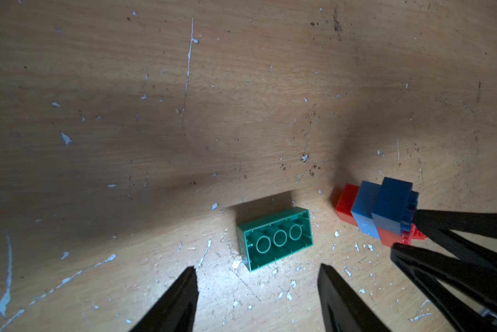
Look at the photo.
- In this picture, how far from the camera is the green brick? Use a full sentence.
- The distance between the camera and the green brick comes out to 6.5 inches.
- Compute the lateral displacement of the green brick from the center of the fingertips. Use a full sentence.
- Measured left/right from the fingertips, the green brick sits 0.7 inches right.
